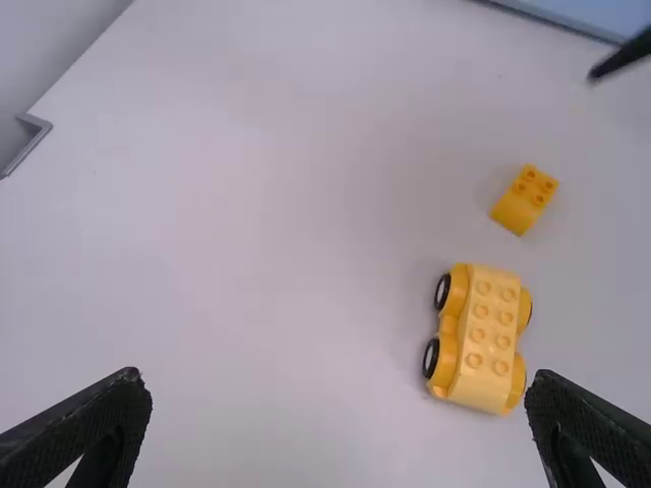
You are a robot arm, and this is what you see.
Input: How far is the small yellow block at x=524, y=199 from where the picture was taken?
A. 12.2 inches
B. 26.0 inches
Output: A.
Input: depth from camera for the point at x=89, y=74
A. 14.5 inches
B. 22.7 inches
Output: A.
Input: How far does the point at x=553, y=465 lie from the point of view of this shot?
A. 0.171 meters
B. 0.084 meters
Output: B.
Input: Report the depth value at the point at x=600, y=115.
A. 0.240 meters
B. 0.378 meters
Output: B.
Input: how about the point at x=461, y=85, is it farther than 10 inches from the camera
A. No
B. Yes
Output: B.
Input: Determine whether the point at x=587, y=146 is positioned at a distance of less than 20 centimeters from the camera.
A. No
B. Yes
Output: A.
